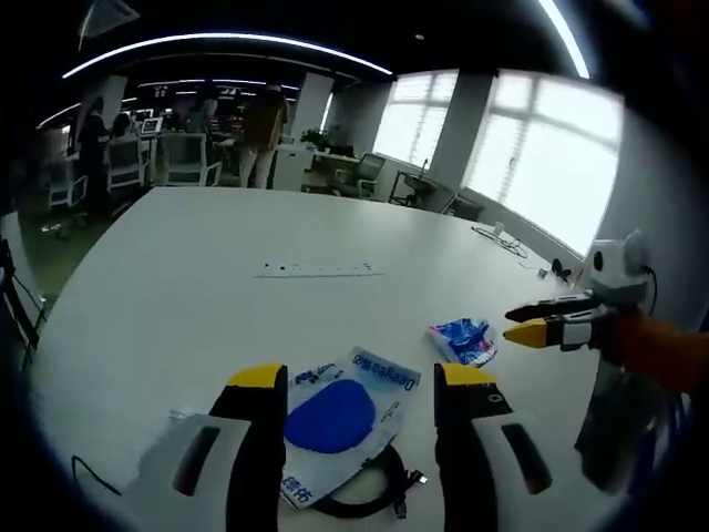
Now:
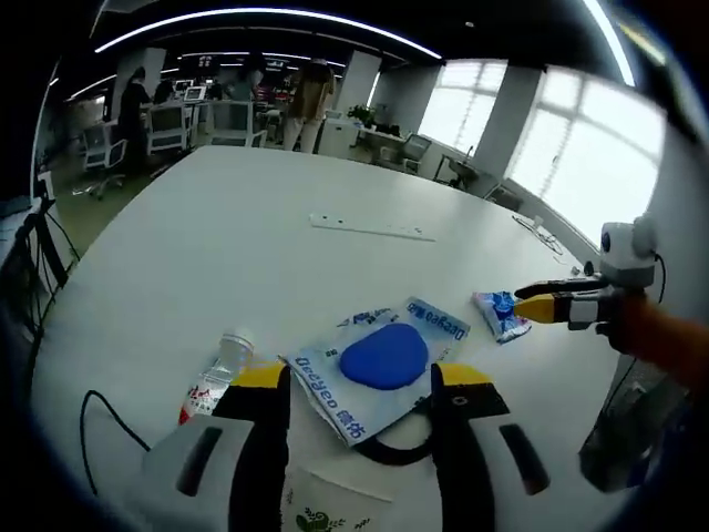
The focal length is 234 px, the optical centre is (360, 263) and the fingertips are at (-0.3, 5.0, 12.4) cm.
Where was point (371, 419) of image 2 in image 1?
[317, 484]
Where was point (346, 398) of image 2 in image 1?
[291, 464]
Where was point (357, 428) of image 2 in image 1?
[304, 493]
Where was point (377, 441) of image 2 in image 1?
[331, 499]
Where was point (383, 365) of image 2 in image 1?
[328, 427]
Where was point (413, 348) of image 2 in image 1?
[359, 406]
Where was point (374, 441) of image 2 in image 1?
[329, 499]
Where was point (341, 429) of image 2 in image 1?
[289, 495]
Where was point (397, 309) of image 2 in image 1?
[341, 363]
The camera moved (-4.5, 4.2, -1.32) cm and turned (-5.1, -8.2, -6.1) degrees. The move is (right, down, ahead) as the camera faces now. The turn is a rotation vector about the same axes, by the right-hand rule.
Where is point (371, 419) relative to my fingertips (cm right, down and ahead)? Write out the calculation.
In image 1: (317, 484)
Lens distortion: too large to triangulate
Depth ≈ 16.7 cm
Right of the camera ≈ 0.9 cm
Down from the camera ≈ 13.3 cm
From the fingertips = (right, down, depth) − fingertips = (0.9, 13.3, 16.7) − (-0.3, 5.0, 12.4) = (1.2, 8.3, 4.3) cm
Would the fingertips close on that exact spot? no
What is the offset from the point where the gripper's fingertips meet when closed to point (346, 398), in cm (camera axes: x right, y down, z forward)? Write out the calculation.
In image 1: (291, 464)
Lens distortion: too large to triangulate
Depth ≈ 18.3 cm
Right of the camera ≈ -1.3 cm
Down from the camera ≈ 12.0 cm
From the fingertips = (right, down, depth) − fingertips = (-1.3, 12.0, 18.3) − (-0.3, 5.0, 12.4) = (-1.0, 7.0, 5.9) cm
Would the fingertips close on that exact spot? no
